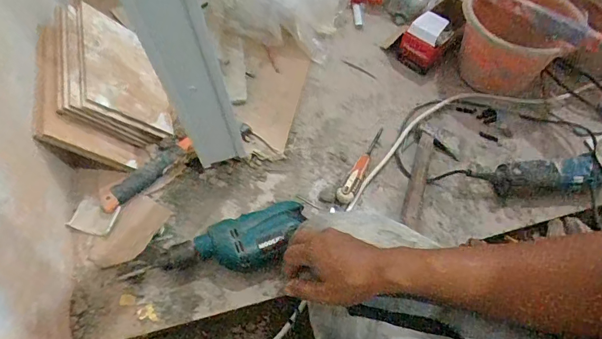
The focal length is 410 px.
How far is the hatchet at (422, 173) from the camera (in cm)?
75.9
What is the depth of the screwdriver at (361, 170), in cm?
77.1
